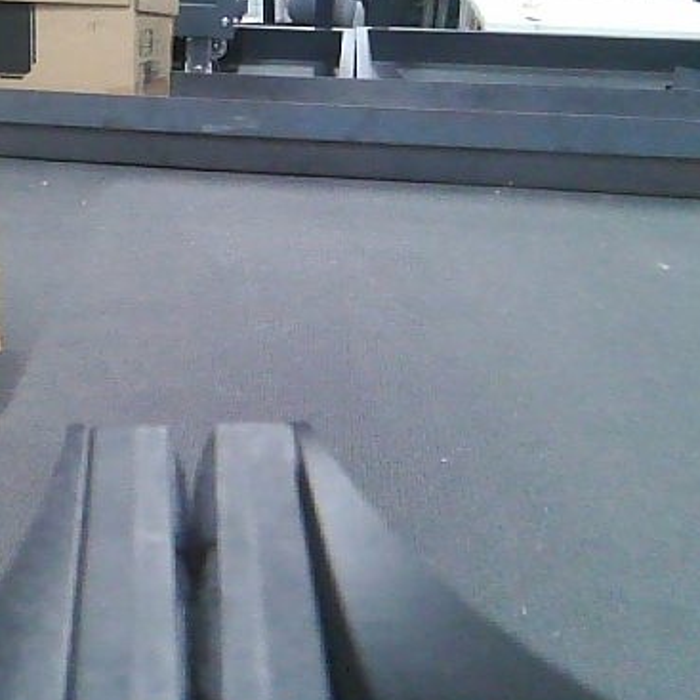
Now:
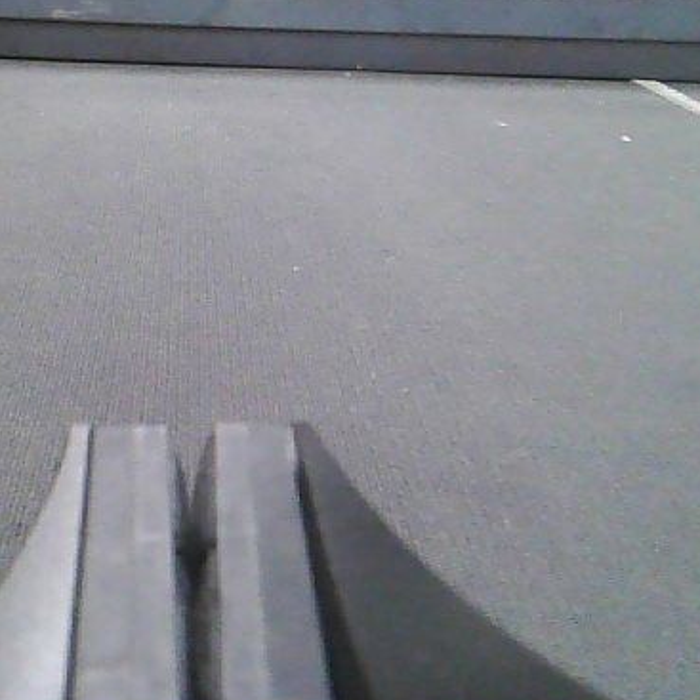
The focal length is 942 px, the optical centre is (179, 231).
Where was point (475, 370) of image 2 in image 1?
[632, 612]
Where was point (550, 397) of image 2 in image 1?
out of view
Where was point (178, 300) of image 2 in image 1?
hidden
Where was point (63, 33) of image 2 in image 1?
[213, 145]
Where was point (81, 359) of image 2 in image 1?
hidden
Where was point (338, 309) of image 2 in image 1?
[488, 518]
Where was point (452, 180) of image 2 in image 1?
[610, 343]
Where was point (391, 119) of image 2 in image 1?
[545, 255]
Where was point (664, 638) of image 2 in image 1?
out of view
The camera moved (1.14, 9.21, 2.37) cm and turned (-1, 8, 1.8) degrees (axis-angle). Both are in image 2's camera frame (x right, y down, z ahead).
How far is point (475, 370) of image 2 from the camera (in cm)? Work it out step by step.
Match in image 1: (632, 612)
Lens distortion: small
With the camera's turn undone = (632, 612) rotated by (1, -8, -1.8) degrees = (488, 561)
Disparity in y = 561 - 370 = 191 px
Pixels from centre = 561 - 231 = 330 px
Depth = (focal length * move down - pixels from centre * move ahead) / disparity = (942 * 9.21 - 330 * 2.37) / 191 = (8675.82 - 782.1) / 191 = 7893.72 / 191 = 41.3 cm
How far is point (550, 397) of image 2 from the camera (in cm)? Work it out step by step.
Match in image 1: out of view, so can't triangulate
Depth by eye: about 39.9 cm
